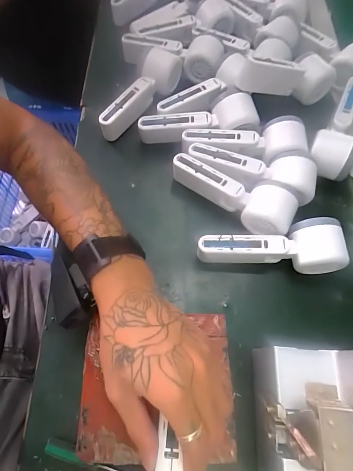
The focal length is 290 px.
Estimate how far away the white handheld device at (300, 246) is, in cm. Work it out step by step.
Endpoints: (197, 257), (344, 234)
Actual size ~ 17.7 cm
Apparent size = sqrt((344 - 197)**2 + (257 - 234)**2) = 149 px
Distance from the camera = focal length * actual size / apparent size = 290 * 17.7 / 149 = 34.4 cm
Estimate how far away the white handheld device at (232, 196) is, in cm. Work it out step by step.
Endpoints: (173, 176), (293, 218)
Actual size ~ 16.5 cm
Apparent size = sqrt((293 - 173)**2 + (218 - 176)**2) = 127 px
Distance from the camera = focal length * actual size / apparent size = 290 * 16.5 / 127 = 37.7 cm
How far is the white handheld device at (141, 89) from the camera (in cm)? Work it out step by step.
Endpoints: (174, 54), (108, 141)
Actual size ~ 16.3 cm
Apparent size = sqrt((174 - 108)**2 + (141 - 54)**2) = 109 px
Distance from the camera = focal length * actual size / apparent size = 290 * 16.3 / 109 = 43.4 cm
